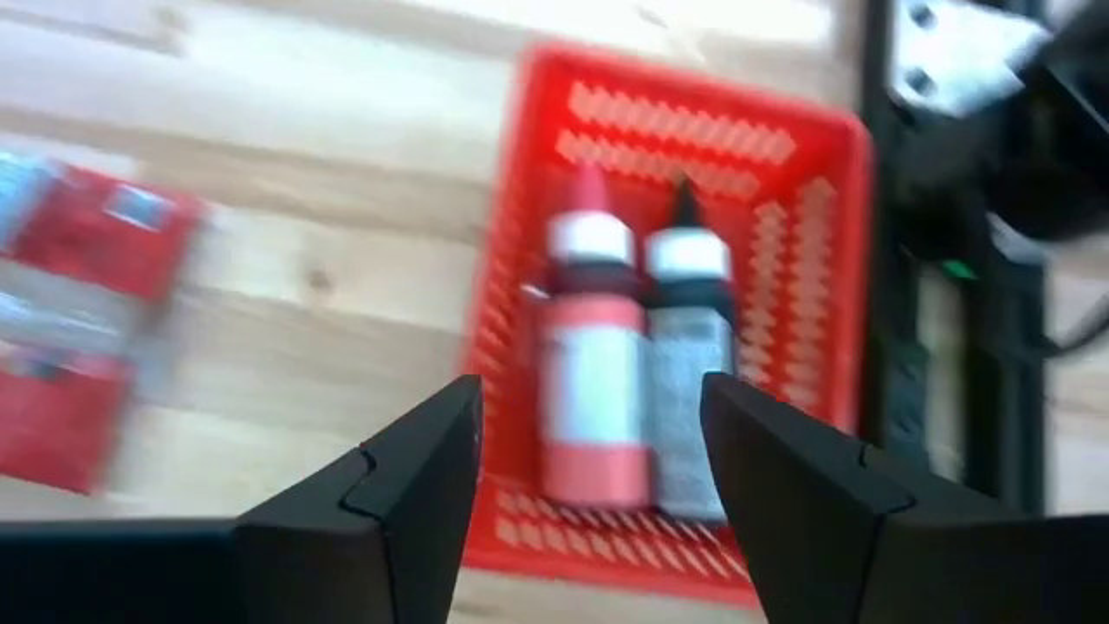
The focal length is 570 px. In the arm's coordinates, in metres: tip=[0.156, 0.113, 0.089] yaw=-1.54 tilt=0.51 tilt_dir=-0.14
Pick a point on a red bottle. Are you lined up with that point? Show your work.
Red bottle: pixel (588, 354)
Going straight down, the gripper lands at: (567, 398)
Offset right in the picture ≈ 0.007 m
Offset up in the picture ≈ 0.014 m
Picture right, in the arm's axes = (cos(yaw), sin(yaw)) = (cos(-1.54), sin(-1.54)) = (0.031, -1.000)
Picture up, in the arm's axes = (-sin(yaw), cos(yaw)) = (1.000, 0.031)
Move = offset right * picture right + offset up * picture up = 0.007 * (0.031, -1.000) + 0.014 * (1.000, 0.031) = (0.014, -0.007) m
Goal = tip + move = (0.156, 0.113) + (0.014, -0.007) = (0.170, 0.106) m
Length of the move = sqrt(0.014^2 + (-0.007)^2) = 0.016 m
Lined up (within 0.02 m)? 0.016 < 0.02, so yes
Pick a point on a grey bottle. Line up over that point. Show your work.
Grey bottle: pixel (688, 354)
Going straight down, the gripper lands at: (567, 398)
Offset right in the picture ≈ 0.041 m
Offset up in the picture ≈ 0.014 m
Picture right, in the arm's axes = (cos(yaw), sin(yaw)) = (cos(-1.54), sin(-1.54)) = (0.031, -1.000)
Picture up, in the arm's axes = (-sin(yaw), cos(yaw)) = (1.000, 0.031)
Move = offset right * picture right + offset up * picture up = 0.041 * (0.031, -1.000) + 0.014 * (1.000, 0.031) = (0.015, -0.041) m
Goal = tip + move = (0.156, 0.113) + (0.015, -0.041) = (0.171, 0.072) m
Length of the move = sqrt(0.015^2 + (-0.041)^2) = 0.044 m
Lined up before the move (within 0.02 m)? 0.044 >= 0.02, so no
